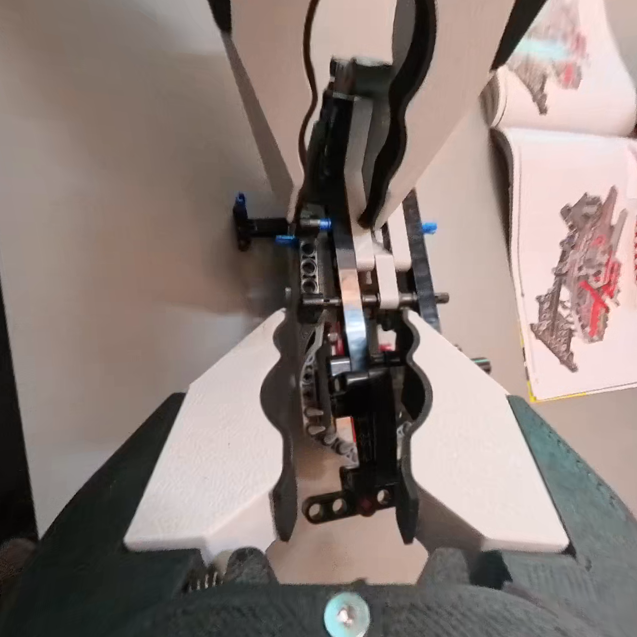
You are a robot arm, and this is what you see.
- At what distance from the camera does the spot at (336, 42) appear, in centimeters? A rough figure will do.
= 26
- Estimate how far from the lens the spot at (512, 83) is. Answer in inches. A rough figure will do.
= 10
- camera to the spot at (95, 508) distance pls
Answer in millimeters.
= 67
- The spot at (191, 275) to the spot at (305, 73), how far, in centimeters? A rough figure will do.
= 13
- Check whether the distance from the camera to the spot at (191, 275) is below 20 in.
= Yes.
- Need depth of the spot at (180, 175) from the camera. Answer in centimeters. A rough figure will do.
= 22
